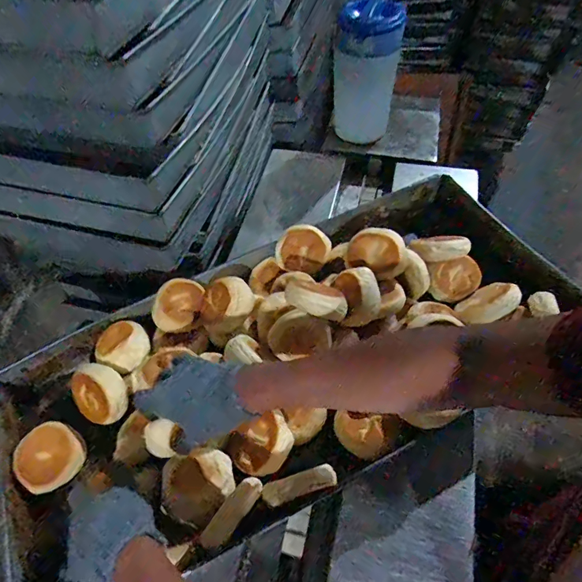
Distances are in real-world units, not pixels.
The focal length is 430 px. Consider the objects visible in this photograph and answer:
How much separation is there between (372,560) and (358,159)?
775 mm

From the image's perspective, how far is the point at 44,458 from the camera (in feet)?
1.871

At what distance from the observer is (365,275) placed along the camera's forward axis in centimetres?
61.5

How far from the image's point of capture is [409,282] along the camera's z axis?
2.216ft

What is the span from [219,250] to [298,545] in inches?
21.11

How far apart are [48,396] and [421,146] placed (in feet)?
2.883

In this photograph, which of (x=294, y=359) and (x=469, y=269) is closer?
(x=294, y=359)

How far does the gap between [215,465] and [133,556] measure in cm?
15.1

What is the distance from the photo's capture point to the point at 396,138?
96.8 centimetres

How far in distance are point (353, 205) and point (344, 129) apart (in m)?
0.241

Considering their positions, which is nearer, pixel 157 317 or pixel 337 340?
pixel 337 340

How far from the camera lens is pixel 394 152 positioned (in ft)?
3.289

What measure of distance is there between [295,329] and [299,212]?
0.370 m

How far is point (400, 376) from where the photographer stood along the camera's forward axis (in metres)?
0.590

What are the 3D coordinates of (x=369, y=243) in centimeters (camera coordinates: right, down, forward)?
(11.8, -7.2, 65.3)

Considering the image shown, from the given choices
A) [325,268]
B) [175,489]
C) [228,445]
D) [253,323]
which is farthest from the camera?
[325,268]

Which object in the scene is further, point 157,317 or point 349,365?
point 157,317

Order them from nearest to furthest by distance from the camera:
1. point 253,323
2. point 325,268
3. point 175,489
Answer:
1. point 175,489
2. point 253,323
3. point 325,268

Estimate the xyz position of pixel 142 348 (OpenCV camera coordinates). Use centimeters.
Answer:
(-22.3, 8.6, 64.8)

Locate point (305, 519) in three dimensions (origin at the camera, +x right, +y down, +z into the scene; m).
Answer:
(0.020, 0.307, 0.581)

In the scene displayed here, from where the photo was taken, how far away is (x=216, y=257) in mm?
859

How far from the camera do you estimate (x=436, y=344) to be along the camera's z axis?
58.9cm

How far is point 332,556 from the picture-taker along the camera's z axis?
0.525 m
